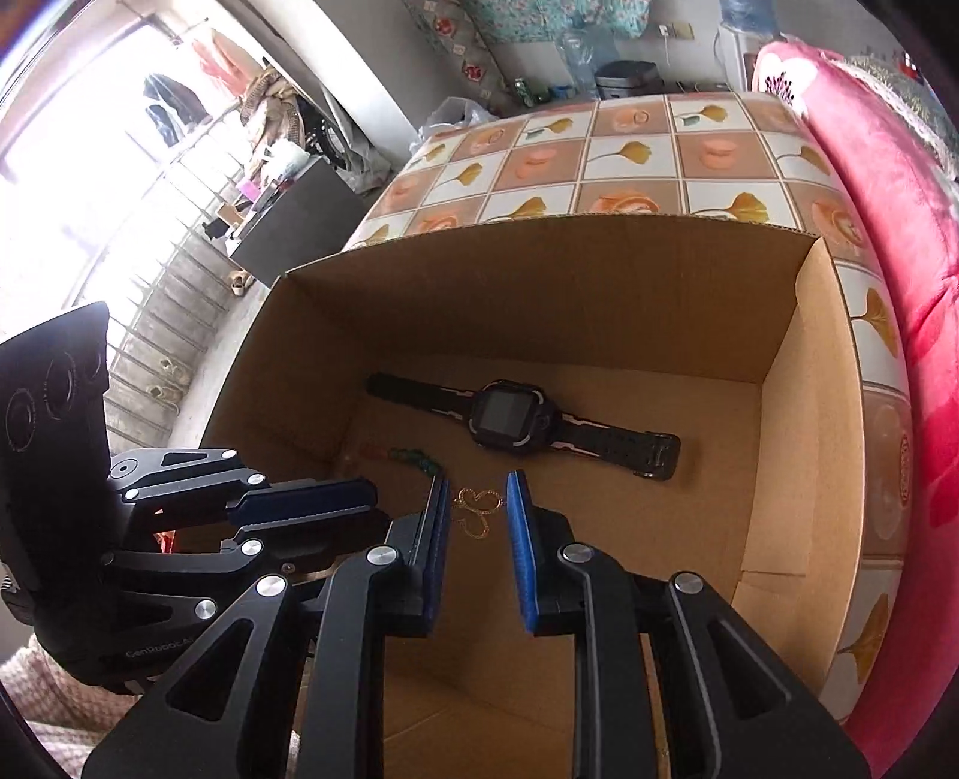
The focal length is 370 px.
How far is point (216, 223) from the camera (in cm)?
138.0
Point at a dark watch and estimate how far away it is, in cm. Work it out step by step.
Position in the image: (507, 417)
Endpoints: (516, 452), (528, 384)
Size in the image = √((528 − 516)² + (452 − 384)²) = 69 px
True size ≈ 4.0 cm
Depth = focal length × true size ÷ size in the image = 370 × 4.0 ÷ 69 = 21.4 cm
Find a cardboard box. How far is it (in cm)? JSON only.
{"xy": [707, 331], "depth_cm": 14.5}
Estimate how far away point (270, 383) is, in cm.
22.6
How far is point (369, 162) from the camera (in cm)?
153.6
